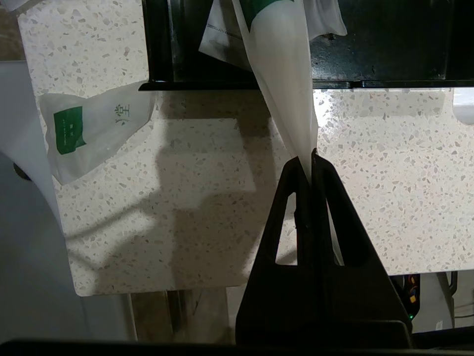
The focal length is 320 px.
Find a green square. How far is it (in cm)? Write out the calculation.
Pixel: (69, 117)
Edges: (67, 109), (71, 151)
Size in pixels = √((71 - 67)² + (151 - 109)²) = 42 px
Actual size ≈ 2.8 cm
Depth = focal length × actual size / size in pixels = 320 × 2.8 / 42 = 21.3 cm
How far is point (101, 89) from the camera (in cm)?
23.6
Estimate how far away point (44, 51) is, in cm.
22.8
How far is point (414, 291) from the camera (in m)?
1.009
